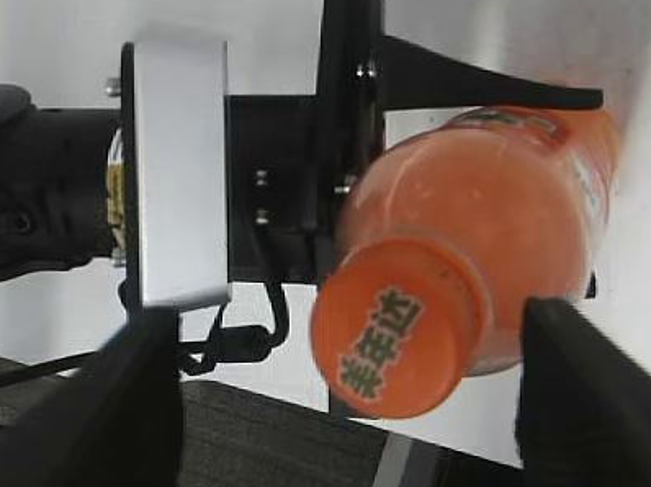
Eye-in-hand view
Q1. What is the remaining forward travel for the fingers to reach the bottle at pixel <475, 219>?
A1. 0.050 metres.

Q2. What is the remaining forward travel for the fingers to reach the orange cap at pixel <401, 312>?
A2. 0.017 metres.

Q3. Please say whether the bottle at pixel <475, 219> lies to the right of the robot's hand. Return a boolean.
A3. True

